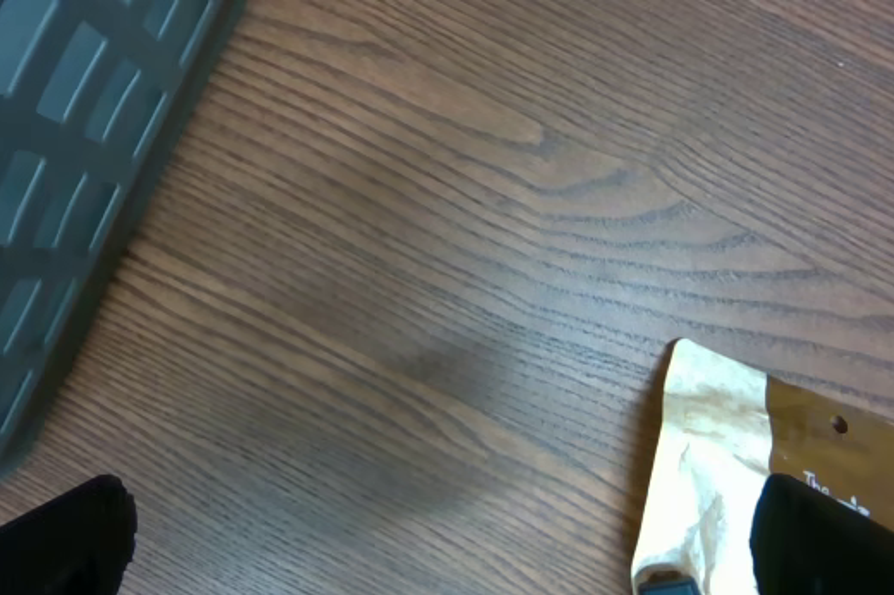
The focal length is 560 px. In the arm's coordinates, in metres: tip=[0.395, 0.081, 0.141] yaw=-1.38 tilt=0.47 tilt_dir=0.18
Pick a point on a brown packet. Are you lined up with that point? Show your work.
Brown packet: at (752, 429)
Going straight down, the gripper lands at: (425, 394)
Offset right in the image: about 0.130 m
Offset up in the image: about -0.010 m
Image right, in the arm's axes = (cos(yaw), sin(yaw)) = (cos(-1.38), sin(-1.38)) = (0.190, -0.982)
Image up, in the arm's axes = (-sin(yaw), cos(yaw)) = (0.982, 0.190)
Move = offset right * image right + offset up * image up = 0.130 * (0.190, -0.982) + (-0.010) * (0.982, 0.190) = (0.015, -0.130) m
Target = tip + move = (0.395, 0.081) + (0.015, -0.130) = (0.410, -0.049) m
Length of the move = sqrt(0.015^2 + (-0.130)^2) = 0.131 m
Lined up (within 0.02 m)? 0.131 >= 0.02, so no
